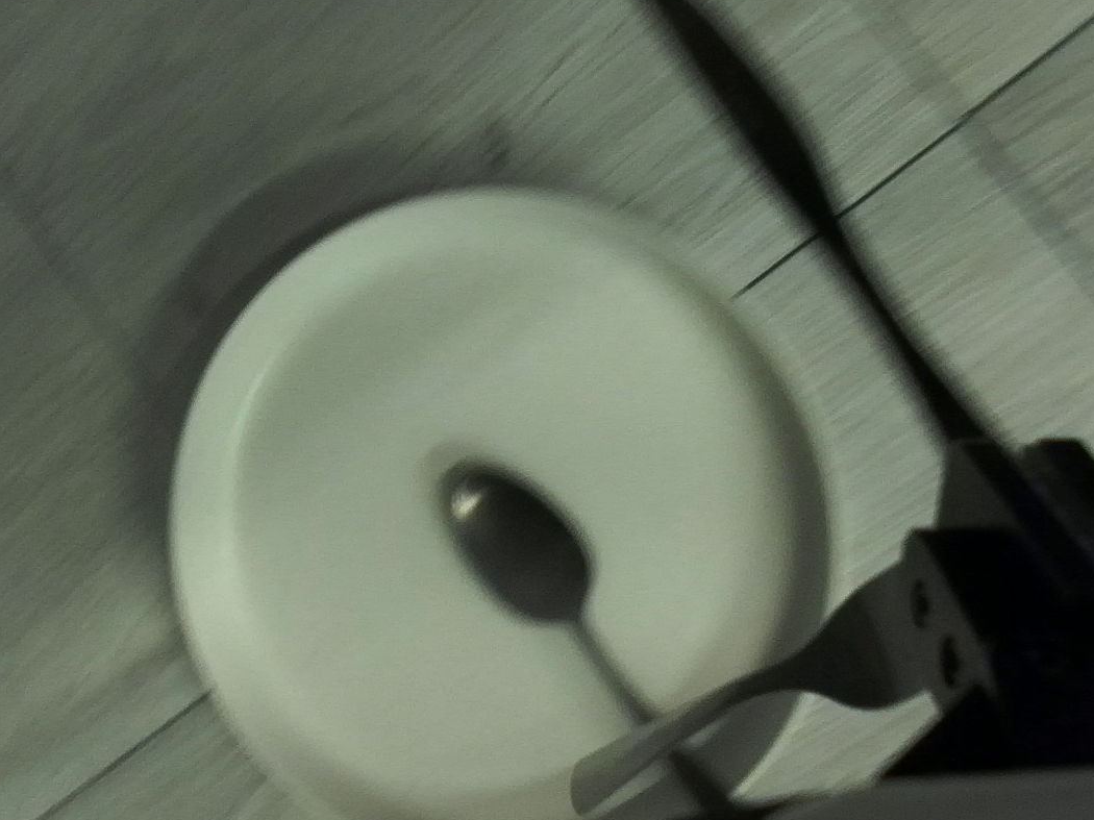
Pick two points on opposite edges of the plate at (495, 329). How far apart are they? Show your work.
Physical size ~ 24.8 cm
Opposite edges: (299, 798), (677, 253)
Size in the image = sqrt((677 - 299)**2 + (798 - 253)**2) = 663 px
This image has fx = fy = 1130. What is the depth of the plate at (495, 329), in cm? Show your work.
Depth = focal length * physical size / size in the image = 1130 * 24.8 / 663 = 42.3 cm
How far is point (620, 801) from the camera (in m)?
0.421
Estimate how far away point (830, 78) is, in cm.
39.1
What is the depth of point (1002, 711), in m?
0.111
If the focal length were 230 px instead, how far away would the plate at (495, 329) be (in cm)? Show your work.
Depth = focal length * physical size / size in the image = 230 * 24.8 / 663 = 8.6 cm
